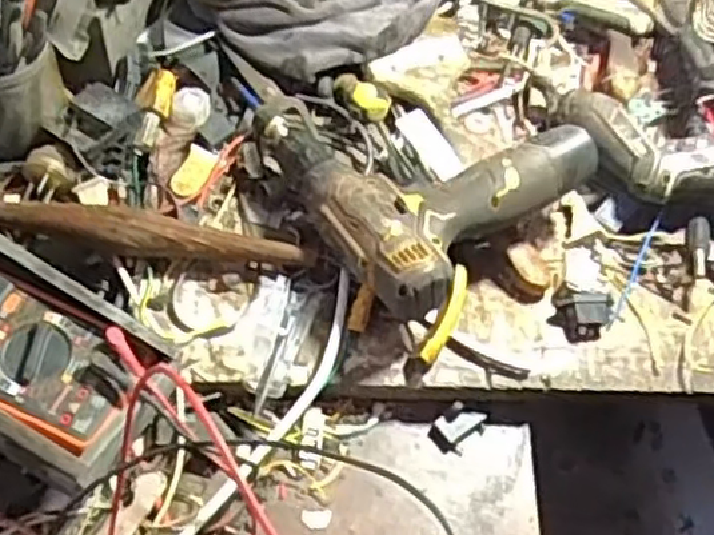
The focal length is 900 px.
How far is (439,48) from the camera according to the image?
0.77 metres

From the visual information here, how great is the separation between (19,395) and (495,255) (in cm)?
34.1

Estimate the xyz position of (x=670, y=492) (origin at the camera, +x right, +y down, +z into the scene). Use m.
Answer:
(0.448, 0.322, 1.321)

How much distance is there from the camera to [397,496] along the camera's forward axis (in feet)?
2.00

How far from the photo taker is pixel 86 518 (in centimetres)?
57.2

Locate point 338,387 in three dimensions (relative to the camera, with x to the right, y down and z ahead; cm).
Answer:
(-1.3, 8.4, 63.4)

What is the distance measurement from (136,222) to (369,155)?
20.1cm

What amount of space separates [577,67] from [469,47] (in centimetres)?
9.8

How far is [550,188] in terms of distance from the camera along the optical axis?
2.095 feet

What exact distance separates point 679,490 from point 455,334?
32.19 inches

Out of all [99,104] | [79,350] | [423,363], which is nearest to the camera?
[79,350]

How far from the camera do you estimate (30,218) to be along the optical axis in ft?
2.14

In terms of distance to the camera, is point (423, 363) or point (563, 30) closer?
point (423, 363)

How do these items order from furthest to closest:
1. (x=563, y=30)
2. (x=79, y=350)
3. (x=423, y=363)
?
(x=563, y=30)
(x=423, y=363)
(x=79, y=350)

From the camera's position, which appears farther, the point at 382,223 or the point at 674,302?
the point at 674,302

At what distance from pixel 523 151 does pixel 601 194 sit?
10.6 centimetres

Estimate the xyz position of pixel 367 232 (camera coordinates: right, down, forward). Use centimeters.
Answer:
(0.7, -2.3, 60.2)

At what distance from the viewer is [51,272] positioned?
0.58m

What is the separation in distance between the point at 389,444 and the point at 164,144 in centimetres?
30.8

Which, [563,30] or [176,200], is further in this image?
[563,30]

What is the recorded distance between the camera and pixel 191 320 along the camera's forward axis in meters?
0.64

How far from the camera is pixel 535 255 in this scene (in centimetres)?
66.5

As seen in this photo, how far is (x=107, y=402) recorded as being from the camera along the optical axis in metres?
0.56
